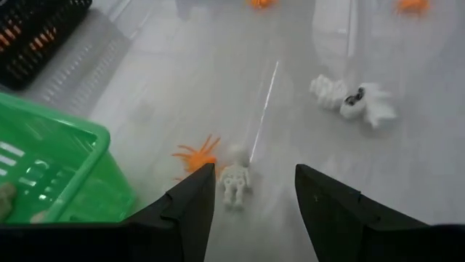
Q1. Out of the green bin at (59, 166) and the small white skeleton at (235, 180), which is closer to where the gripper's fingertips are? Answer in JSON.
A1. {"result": "small white skeleton"}

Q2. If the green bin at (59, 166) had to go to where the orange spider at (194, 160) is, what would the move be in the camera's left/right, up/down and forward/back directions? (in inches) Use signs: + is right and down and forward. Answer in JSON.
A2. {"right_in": 3.5, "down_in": -0.2, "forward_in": -0.3}

